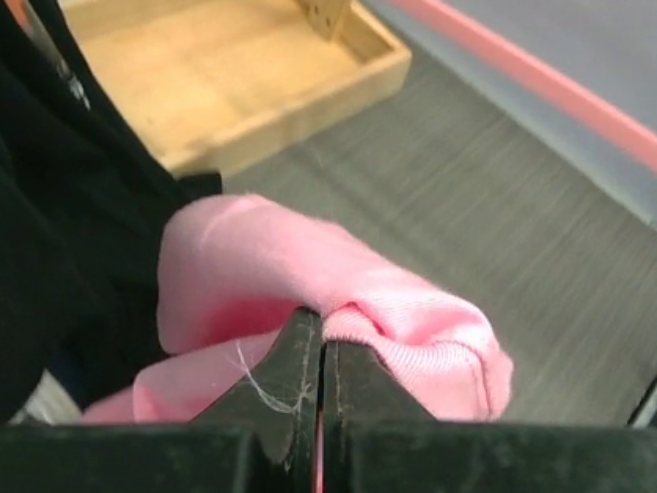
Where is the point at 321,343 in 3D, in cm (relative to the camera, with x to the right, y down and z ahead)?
(-0.1, 1.9, 12.1)

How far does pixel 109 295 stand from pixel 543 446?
0.352m

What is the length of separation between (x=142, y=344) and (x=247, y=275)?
0.303m

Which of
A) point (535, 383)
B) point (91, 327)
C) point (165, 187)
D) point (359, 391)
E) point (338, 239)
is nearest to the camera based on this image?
point (359, 391)

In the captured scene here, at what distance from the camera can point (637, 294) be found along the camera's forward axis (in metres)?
0.632

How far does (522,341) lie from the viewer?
1.876 ft

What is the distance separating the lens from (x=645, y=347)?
59.7cm

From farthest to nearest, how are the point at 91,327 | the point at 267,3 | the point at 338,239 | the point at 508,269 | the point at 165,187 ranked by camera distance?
the point at 267,3 → the point at 508,269 → the point at 165,187 → the point at 91,327 → the point at 338,239

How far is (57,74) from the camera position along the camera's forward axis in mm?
284

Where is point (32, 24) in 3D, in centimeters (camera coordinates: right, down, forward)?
(-17.0, -12.8, 35.2)

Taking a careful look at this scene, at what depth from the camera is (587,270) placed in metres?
0.634

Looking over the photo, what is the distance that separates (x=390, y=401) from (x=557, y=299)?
561 millimetres

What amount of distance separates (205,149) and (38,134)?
10.85 inches

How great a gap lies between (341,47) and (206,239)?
2.027 feet

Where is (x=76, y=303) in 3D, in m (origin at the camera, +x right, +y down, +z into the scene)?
(-0.123, 0.028, 0.300)

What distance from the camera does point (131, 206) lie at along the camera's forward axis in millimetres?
379

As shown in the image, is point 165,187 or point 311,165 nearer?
point 165,187

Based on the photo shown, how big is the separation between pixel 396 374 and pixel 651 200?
0.717 metres

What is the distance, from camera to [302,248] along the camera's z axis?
145 mm

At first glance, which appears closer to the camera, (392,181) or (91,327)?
(91,327)

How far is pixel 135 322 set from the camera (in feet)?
1.296

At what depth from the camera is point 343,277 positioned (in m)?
0.133

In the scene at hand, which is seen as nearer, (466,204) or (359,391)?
(359,391)
